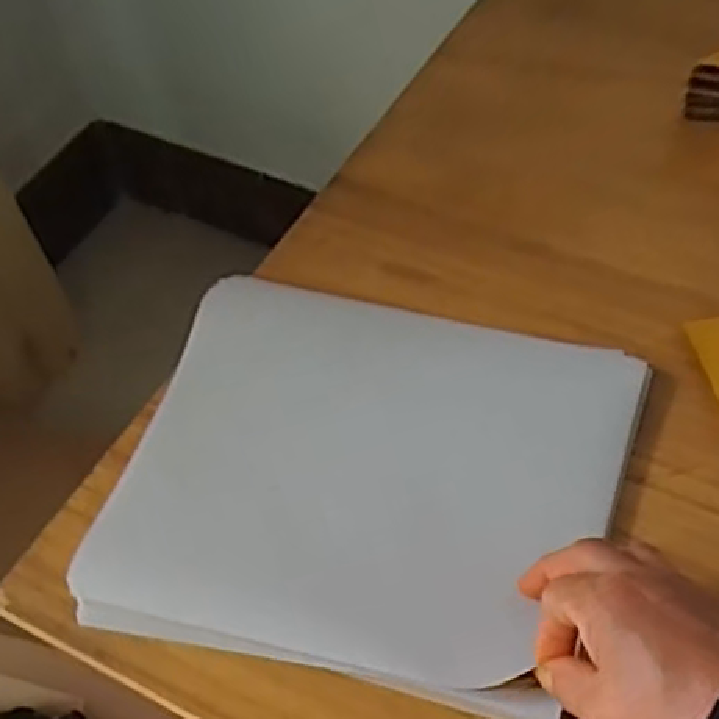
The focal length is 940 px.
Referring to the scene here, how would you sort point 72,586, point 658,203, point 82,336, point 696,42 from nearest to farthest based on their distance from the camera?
1. point 72,586
2. point 658,203
3. point 696,42
4. point 82,336

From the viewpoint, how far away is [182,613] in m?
0.457

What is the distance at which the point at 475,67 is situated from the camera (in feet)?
2.345

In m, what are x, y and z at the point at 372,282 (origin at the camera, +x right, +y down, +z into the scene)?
(0.008, -0.046, 0.586)

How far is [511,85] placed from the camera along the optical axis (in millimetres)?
703

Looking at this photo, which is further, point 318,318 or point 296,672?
point 318,318

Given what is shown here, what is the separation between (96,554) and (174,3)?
787mm

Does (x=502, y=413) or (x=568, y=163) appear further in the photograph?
(x=568, y=163)

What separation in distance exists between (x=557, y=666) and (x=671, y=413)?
185mm

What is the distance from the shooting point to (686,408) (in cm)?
51.2

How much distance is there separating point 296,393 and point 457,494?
0.108m

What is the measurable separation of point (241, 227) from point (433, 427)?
769 mm

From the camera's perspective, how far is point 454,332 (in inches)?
21.55

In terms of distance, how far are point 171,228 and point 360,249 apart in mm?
736

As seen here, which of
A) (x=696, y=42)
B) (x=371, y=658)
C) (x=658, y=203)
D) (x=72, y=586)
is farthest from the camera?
(x=696, y=42)

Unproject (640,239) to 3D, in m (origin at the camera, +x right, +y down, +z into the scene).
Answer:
(0.175, -0.073, 0.598)

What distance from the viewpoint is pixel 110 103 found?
1.225m

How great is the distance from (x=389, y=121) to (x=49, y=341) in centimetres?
59.4

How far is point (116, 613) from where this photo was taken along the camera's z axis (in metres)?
0.459

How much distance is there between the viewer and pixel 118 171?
1.321 metres

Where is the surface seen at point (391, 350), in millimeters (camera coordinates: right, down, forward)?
(18, -4, 541)

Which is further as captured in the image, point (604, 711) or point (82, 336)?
point (82, 336)

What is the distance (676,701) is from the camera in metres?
0.311
